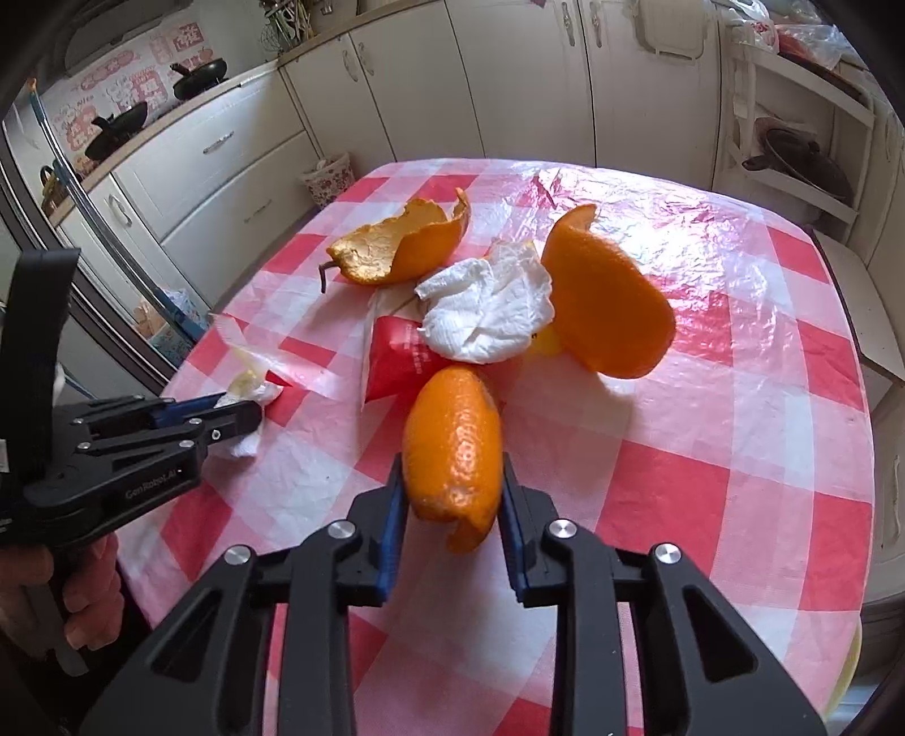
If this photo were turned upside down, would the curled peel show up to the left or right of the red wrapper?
Left.
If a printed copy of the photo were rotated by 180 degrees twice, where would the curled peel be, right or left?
Right.
